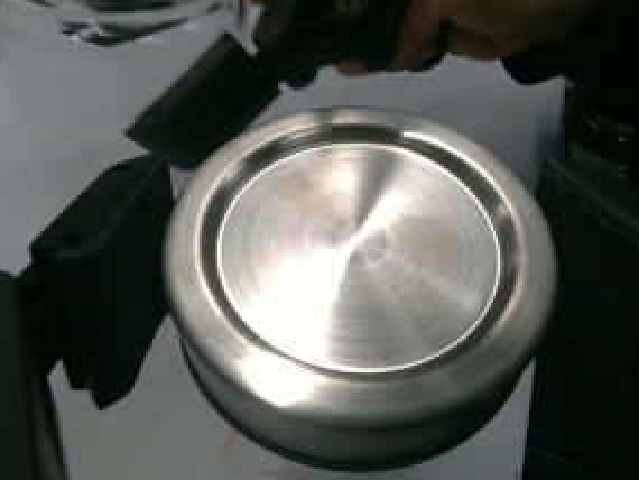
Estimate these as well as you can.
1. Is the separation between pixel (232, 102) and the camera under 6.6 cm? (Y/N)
N.
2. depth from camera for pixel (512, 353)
7.7 cm.
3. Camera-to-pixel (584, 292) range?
8.8 cm.
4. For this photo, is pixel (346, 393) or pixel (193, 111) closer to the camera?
Pixel (346, 393).
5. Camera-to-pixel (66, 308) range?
7.5 cm.
